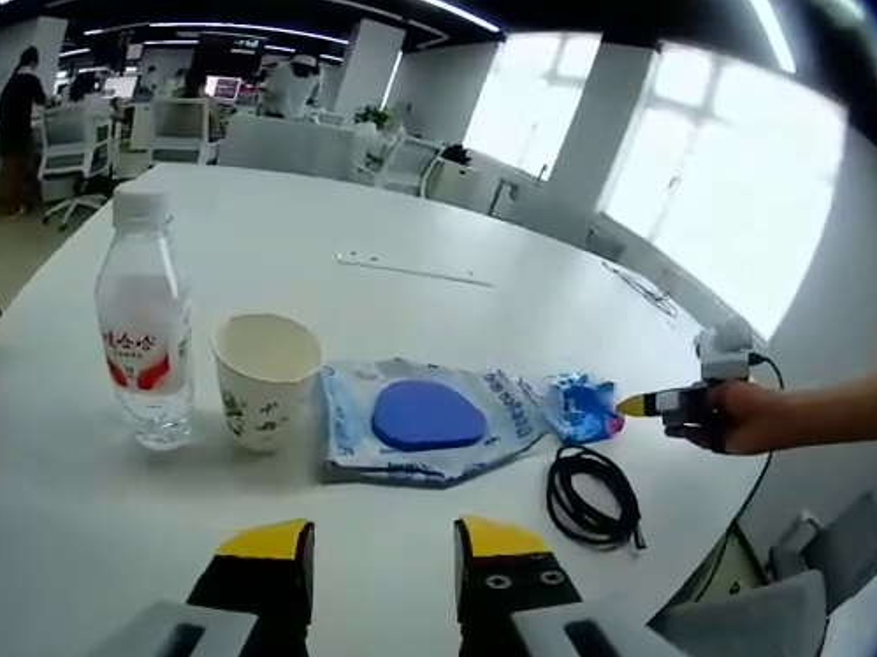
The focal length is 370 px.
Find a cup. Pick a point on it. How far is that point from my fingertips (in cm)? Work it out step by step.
Where the fingertips would meet: at (378, 504), depth ≈ 12.4 cm
Cup: at (266, 355), depth ≈ 24.4 cm
Forward = object depth - fingertip depth = 24.4 - 12.4 = 12.0 cm
Right of the fingertips ≈ -7.9 cm
Down from the fingertips ≈ -5.4 cm
Distance = sqrt(forward^2 + right^2 + down^2) = sqrt(12.0^2 + (-7.9)^2 + (-5.4)^2) = 15.3 cm
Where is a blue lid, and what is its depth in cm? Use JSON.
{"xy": [419, 415], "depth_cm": 31.2}
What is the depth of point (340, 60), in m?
4.85
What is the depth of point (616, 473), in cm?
31.7
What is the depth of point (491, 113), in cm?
364.6
